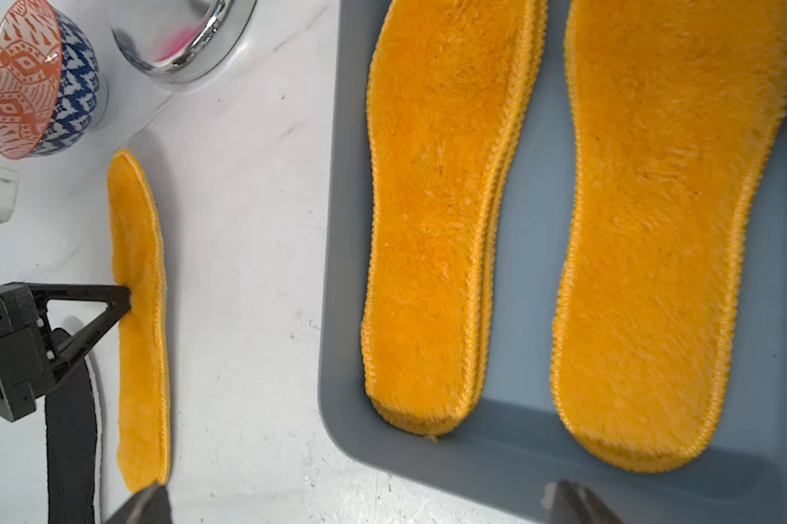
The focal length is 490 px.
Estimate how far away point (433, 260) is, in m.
0.23
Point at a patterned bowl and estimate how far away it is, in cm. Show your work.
Pixel: (71, 91)
Edges: (14, 4), (60, 150)
Span in pixels = √((60 − 14)² + (150 − 4)²) = 153 px
Physical span ≈ 12.0 cm
Distance = focal length × physical span ÷ span in pixels = 490 × 12.0 ÷ 153 = 38.4 cm
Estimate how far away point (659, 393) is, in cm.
19.1
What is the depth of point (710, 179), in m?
0.18
